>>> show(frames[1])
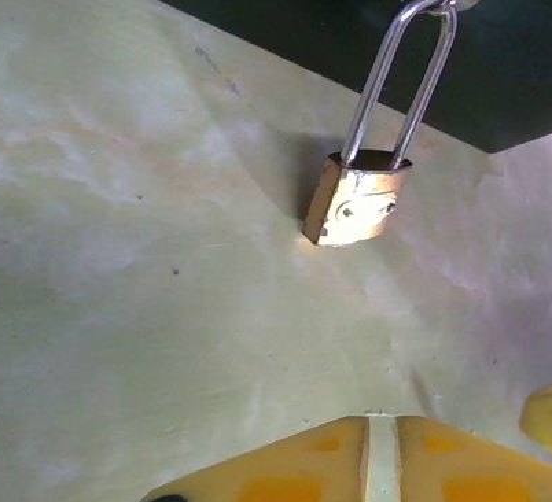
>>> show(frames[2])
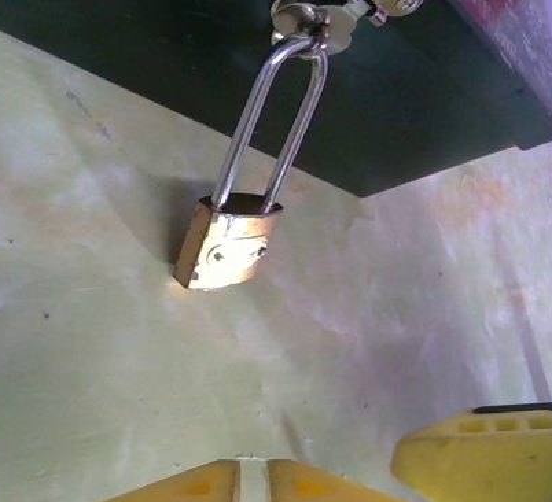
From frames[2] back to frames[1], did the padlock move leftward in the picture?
no
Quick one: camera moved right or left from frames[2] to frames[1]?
left
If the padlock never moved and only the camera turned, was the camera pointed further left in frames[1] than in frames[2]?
yes
